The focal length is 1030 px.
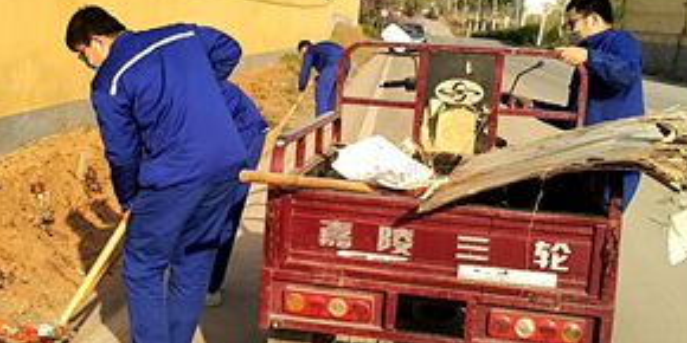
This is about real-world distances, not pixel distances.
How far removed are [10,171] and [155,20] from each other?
6.94 metres

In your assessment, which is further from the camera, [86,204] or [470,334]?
[86,204]

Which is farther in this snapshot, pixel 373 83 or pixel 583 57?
pixel 373 83

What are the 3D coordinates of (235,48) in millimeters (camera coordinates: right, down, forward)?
(-579, -660, 5499)

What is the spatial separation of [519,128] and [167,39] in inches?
467

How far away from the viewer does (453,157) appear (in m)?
6.36

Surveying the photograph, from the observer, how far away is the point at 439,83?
21.9 feet

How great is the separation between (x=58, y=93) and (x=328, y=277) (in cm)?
682

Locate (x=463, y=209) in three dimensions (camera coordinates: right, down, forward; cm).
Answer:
(49, 16, 437)

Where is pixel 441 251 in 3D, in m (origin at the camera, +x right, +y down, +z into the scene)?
(0.41, 0.34, 4.43)

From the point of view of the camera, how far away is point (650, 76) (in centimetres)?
4691

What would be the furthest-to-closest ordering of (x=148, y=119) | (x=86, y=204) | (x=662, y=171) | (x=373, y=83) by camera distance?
(x=373, y=83), (x=86, y=204), (x=148, y=119), (x=662, y=171)

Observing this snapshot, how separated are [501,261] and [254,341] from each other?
6.18ft

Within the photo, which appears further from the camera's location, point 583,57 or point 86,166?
point 86,166

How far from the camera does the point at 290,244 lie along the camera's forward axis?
4.53 m

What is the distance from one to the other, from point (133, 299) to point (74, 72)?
6.55m

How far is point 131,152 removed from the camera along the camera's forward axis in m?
4.98

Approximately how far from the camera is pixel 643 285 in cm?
756

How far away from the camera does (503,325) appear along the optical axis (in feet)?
14.4

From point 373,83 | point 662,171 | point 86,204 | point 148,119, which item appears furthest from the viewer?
point 373,83

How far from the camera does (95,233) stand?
7.94 metres

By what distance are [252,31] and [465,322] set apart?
2235 cm

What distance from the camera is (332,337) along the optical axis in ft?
15.8
